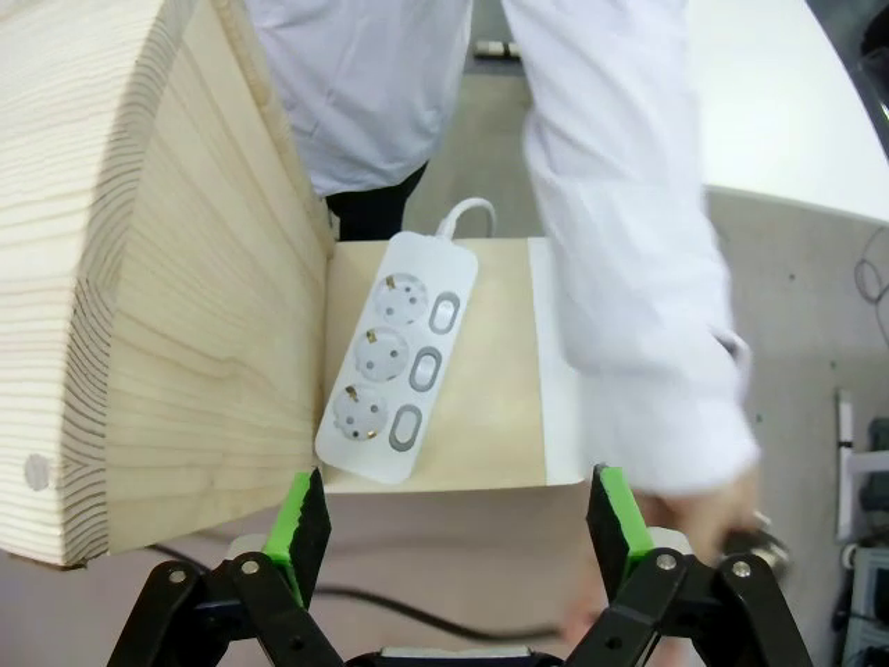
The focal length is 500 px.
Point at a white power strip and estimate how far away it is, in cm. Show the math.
Pixel: (375, 423)
Edge pixels: (360, 317), (451, 348)
Apparent size = sqrt((451 - 360)^2 + (348 - 317)^2) = 96 px
Actual size ≈ 6.8 cm
Distance from the camera = focal length * actual size / apparent size = 500 * 6.8 / 96 = 35.4 cm
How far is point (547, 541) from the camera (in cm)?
40.7
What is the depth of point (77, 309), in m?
0.09
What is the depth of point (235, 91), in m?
0.18
